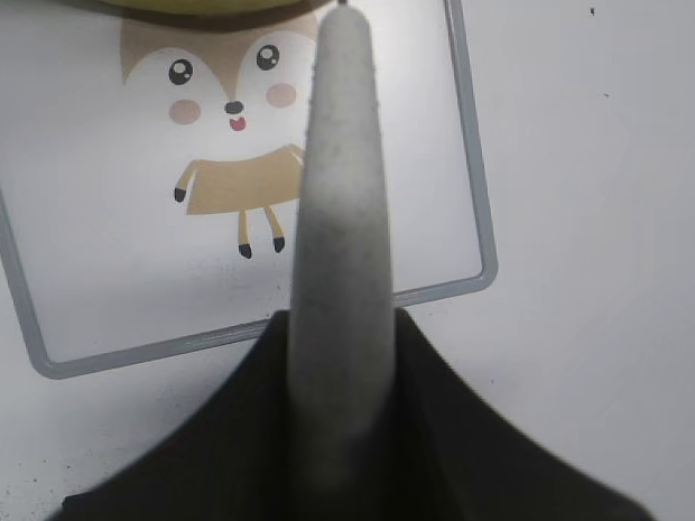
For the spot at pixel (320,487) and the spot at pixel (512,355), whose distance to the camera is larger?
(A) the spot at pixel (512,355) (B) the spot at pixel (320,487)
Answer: A
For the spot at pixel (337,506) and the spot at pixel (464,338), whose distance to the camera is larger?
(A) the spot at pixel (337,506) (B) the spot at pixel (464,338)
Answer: B
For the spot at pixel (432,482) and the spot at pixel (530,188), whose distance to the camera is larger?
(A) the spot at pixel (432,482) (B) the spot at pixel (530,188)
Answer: B
